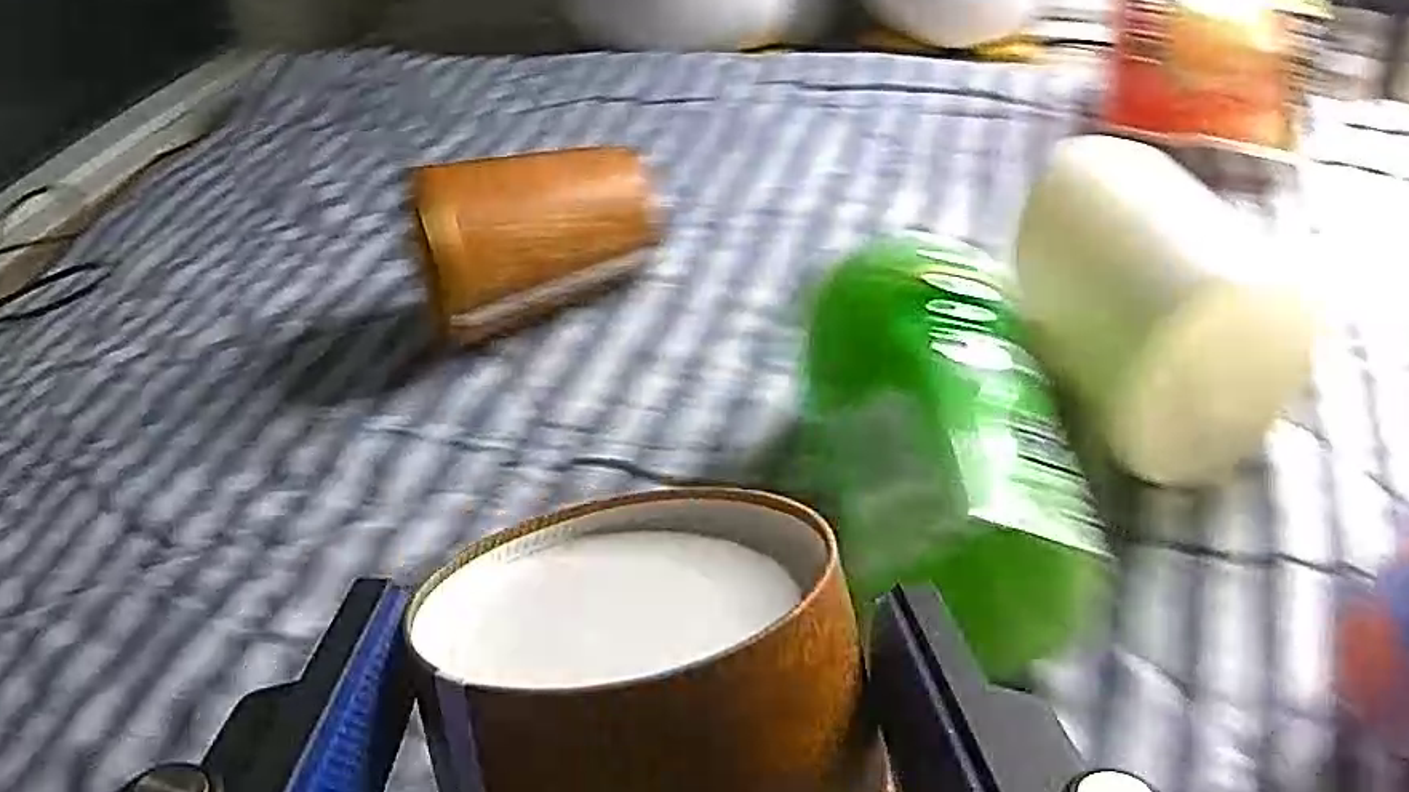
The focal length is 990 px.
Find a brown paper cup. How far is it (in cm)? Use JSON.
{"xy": [523, 236], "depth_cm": 35.1}
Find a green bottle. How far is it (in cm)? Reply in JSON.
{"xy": [941, 466], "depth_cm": 20.6}
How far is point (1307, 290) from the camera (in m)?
0.224
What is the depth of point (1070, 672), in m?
0.219
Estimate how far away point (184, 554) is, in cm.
30.8
